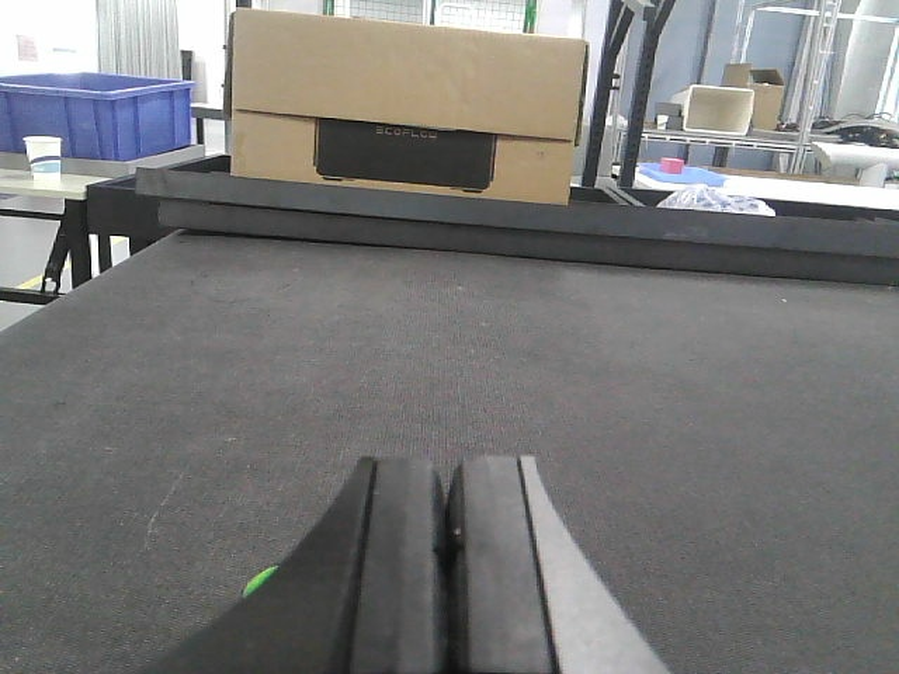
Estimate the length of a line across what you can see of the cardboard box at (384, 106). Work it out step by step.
Actual size ≈ 45.8 cm
Opposite edges: (231, 93), (581, 124)
Apparent size = √((581 − 231)² + (124 − 93)²) = 351 px
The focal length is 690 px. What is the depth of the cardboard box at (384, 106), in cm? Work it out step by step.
Depth = focal length × actual size / apparent size = 690 × 45.8 / 351 = 90.0 cm
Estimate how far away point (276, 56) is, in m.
0.881
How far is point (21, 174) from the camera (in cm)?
137.0
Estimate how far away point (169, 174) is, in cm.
89.4
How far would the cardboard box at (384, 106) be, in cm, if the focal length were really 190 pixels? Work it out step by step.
Depth = focal length × actual size / apparent size = 190 × 45.8 / 351 = 24.8 cm
